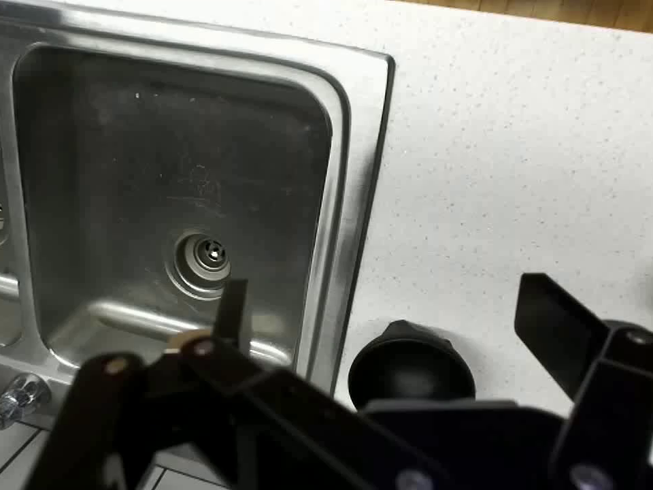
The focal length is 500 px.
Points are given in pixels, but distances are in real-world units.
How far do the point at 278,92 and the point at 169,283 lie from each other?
329 mm

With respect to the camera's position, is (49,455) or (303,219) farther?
(303,219)

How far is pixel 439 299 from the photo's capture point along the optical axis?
530mm

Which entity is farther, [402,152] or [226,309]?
[402,152]

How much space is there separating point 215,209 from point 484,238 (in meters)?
0.34

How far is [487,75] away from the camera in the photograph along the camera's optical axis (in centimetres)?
45.0

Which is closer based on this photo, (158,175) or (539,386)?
(539,386)

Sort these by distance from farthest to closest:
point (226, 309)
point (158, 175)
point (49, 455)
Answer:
1. point (158, 175)
2. point (226, 309)
3. point (49, 455)

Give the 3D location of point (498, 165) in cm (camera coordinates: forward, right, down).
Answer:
(47.5, 15.8, -7.3)

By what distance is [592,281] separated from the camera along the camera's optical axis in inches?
19.58

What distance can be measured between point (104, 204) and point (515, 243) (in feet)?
1.73

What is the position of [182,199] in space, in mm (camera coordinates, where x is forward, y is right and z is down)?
(659, -194, -61)

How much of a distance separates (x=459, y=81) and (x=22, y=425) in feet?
2.36

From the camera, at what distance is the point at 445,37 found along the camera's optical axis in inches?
17.54

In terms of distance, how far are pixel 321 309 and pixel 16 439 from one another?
490mm

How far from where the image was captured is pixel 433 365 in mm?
541

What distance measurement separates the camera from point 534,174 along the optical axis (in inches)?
18.60

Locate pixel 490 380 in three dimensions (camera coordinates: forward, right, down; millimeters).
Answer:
(553, 176, 146)

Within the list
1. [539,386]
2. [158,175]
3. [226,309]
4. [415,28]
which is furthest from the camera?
[158,175]

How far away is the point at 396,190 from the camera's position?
0.50m

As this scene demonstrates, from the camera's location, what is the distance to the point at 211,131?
24.12 inches

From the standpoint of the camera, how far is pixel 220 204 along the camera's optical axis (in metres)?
0.65

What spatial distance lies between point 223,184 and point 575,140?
396 millimetres
